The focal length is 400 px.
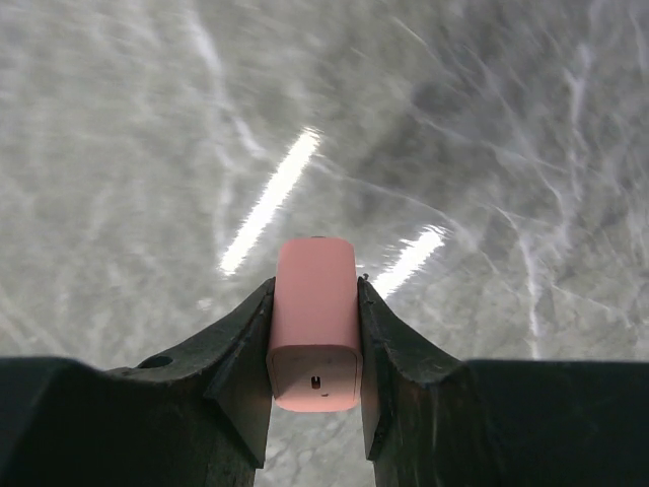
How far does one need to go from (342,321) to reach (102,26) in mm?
163

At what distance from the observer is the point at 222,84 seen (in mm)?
170

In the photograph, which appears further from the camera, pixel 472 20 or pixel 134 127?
pixel 134 127

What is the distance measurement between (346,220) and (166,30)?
0.11m

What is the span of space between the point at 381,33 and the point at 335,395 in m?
0.13

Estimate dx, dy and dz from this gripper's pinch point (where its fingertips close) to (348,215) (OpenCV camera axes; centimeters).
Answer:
(1.3, -3.0, 3.5)

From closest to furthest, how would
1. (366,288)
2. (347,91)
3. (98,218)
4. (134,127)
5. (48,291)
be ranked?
(366,288) → (347,91) → (134,127) → (98,218) → (48,291)

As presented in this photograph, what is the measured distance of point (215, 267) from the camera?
0.700ft

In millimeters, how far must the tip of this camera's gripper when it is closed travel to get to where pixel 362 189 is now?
54

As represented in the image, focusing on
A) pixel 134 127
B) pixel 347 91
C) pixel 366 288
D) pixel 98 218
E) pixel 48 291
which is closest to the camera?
pixel 366 288

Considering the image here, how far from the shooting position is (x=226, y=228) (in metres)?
0.20

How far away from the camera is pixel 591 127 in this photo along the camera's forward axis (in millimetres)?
148

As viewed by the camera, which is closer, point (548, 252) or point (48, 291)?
point (548, 252)

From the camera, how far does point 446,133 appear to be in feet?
0.52

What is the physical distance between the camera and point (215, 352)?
83 millimetres

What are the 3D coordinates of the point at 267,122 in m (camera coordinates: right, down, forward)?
(-0.028, -0.052, 0.173)

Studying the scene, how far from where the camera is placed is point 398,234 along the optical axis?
0.18 metres

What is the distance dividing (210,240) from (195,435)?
5.95 inches

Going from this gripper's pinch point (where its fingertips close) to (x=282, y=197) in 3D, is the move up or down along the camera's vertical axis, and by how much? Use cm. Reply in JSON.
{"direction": "up", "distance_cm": 3.9}

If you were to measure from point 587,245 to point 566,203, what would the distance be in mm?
22

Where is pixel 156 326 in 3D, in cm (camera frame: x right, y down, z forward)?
(-10.7, 5.2, 24.3)

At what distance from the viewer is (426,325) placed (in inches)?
7.93

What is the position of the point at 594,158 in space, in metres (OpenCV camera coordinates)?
(0.101, -0.032, 0.152)

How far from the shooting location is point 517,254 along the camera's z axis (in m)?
0.17

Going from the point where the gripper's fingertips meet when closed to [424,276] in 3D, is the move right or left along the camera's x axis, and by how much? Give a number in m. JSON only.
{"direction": "right", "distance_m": 0.049}

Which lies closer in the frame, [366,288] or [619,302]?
[366,288]

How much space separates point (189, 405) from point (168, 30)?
6.29 inches
